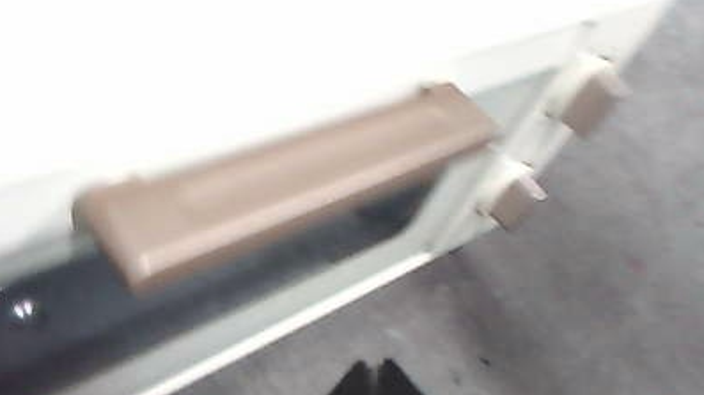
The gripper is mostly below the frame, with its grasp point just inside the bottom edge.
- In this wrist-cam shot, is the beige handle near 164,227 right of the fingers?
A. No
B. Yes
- A.
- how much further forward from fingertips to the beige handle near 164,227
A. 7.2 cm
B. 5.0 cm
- A.
